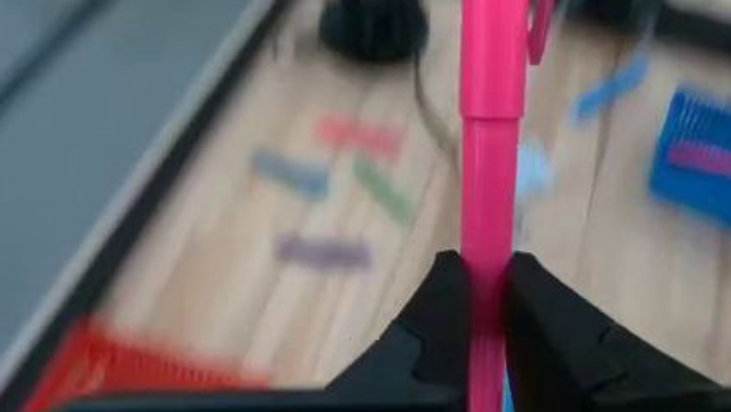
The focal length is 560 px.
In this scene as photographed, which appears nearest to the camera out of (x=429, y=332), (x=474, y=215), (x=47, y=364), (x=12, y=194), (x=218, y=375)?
(x=429, y=332)

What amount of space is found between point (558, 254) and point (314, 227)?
9.17 inches

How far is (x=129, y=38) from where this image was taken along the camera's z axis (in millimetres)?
1813

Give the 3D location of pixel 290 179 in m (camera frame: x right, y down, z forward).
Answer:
(-0.071, -0.026, 0.559)

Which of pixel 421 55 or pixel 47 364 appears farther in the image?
pixel 421 55

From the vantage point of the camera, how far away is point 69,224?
1.508 meters

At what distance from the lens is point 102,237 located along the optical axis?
525 mm

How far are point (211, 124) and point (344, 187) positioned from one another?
155 mm

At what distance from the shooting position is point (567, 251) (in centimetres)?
51.7

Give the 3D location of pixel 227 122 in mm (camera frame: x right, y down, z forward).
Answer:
(-140, -86, 594)

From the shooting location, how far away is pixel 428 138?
58.2 centimetres

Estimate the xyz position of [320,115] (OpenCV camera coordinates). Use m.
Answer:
(-0.046, -0.096, 0.597)

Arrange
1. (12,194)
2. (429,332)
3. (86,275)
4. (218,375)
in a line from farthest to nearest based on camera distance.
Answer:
(12,194) → (86,275) → (218,375) → (429,332)

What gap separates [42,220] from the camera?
4.973ft

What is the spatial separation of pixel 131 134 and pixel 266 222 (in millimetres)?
1250

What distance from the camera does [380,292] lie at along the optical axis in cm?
50.3

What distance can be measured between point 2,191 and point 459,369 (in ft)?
5.791

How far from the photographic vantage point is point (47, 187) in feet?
5.118

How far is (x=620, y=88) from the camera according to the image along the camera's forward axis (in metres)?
0.611

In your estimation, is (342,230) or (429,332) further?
(342,230)

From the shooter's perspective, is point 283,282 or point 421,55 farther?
point 421,55

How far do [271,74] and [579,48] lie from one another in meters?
0.363

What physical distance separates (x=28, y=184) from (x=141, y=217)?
123.1 centimetres
